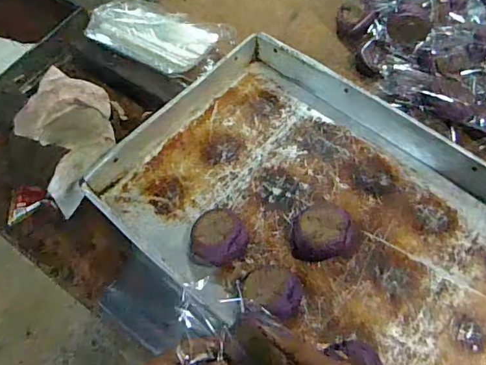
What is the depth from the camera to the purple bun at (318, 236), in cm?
64.0
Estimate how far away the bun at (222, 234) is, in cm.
63.1
